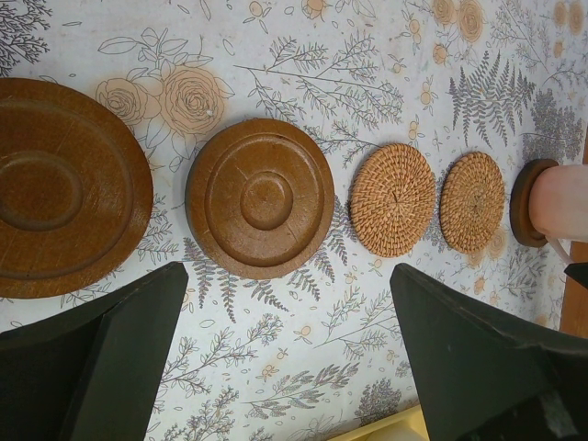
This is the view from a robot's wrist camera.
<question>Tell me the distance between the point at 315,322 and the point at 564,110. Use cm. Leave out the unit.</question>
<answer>43.4</answer>
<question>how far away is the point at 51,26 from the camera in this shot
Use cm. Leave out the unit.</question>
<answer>18.0</answer>
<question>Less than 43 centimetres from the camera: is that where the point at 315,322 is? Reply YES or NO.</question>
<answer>YES</answer>
